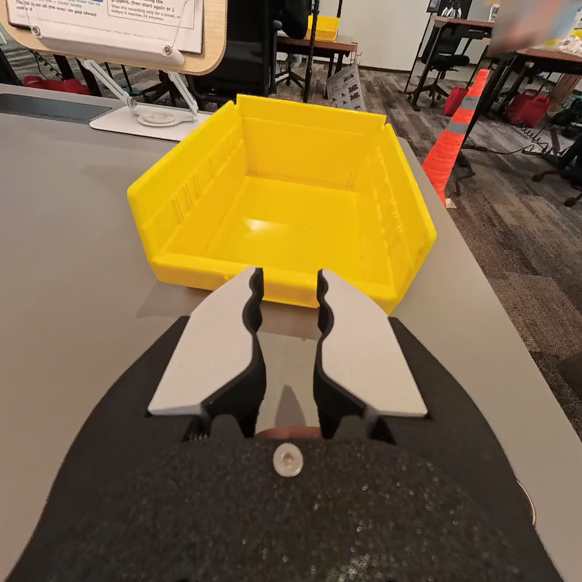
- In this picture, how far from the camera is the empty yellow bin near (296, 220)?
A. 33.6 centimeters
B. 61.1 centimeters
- A. 33.6 centimeters
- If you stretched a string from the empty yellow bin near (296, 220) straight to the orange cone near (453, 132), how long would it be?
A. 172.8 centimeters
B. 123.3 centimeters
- A. 172.8 centimeters
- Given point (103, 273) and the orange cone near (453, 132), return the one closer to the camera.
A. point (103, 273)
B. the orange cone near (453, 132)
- A. point (103, 273)
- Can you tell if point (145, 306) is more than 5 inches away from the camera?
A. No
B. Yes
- B. Yes
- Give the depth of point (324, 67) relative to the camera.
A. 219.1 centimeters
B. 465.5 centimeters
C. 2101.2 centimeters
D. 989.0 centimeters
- B. 465.5 centimeters
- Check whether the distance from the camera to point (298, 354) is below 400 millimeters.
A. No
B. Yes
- B. Yes
